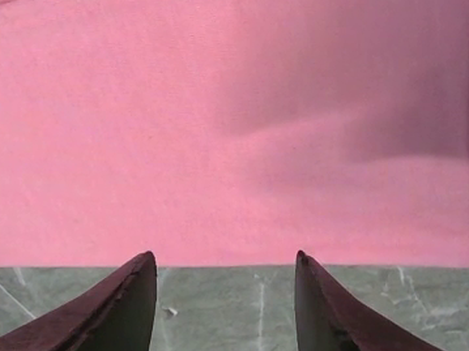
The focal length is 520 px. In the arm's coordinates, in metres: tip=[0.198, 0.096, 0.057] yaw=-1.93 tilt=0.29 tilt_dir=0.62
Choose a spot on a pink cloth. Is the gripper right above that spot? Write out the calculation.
Pink cloth: pixel (64, 77)
Where the gripper would land: (260, 166)
Error right in the picture ≈ -0.070 m
Error up in the picture ≈ 0.028 m
Picture right, in the arm's axes = (cos(yaw), sin(yaw)) = (cos(-1.93), sin(-1.93)) = (-0.352, -0.936)
Picture up, in the arm's axes = (-sin(yaw), cos(yaw)) = (0.936, -0.352)
Move = error right × picture right + error up × picture up = -0.070 × (-0.352, -0.936) + 0.028 × (0.936, -0.352) = (0.051, 0.056) m
Goal = tip + move = (0.198, 0.096) + (0.051, 0.056) = (0.249, 0.152) m
Distance to move = √(0.051² + 0.056²) = 0.076 m
Lined up (within 0.02 m)? 0.076 ≥ 0.02, so no
